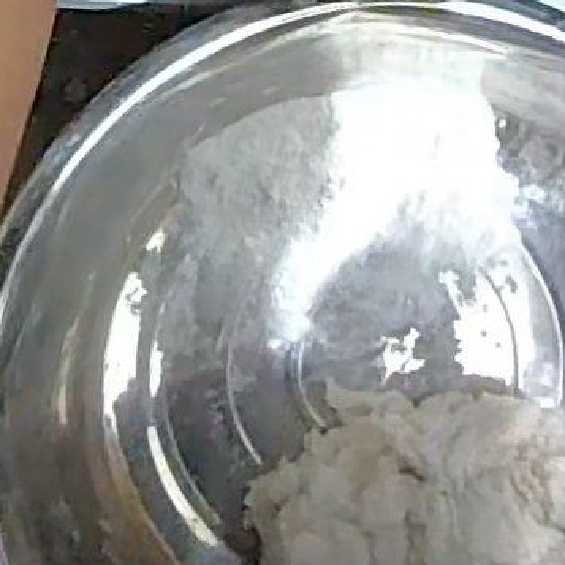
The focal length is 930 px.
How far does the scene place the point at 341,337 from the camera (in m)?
0.652

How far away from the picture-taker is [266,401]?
25.67 inches

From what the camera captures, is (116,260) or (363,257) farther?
(363,257)

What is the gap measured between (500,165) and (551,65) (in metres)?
0.087

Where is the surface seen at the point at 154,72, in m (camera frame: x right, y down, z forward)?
(-0.068, -0.111, 0.488)

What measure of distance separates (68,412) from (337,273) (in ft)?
0.653

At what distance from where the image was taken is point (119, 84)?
1.595 feet

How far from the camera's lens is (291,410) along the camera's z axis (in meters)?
0.652

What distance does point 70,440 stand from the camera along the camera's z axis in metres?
0.557

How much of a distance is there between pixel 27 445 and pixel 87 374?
6.1 cm

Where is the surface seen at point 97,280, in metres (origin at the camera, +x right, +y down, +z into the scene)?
(-0.108, -0.002, 0.558)

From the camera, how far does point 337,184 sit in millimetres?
630

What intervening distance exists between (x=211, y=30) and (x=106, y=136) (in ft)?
0.259

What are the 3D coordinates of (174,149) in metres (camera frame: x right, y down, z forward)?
(-0.067, -0.082, 0.576)

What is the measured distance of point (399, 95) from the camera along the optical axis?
61.4 centimetres

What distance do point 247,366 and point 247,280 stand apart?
0.057m

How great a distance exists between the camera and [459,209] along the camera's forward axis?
25.48 inches

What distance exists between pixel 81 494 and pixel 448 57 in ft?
1.150

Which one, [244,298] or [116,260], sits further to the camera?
[244,298]

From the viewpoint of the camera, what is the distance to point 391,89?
0.612 metres

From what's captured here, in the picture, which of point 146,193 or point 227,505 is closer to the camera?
point 146,193
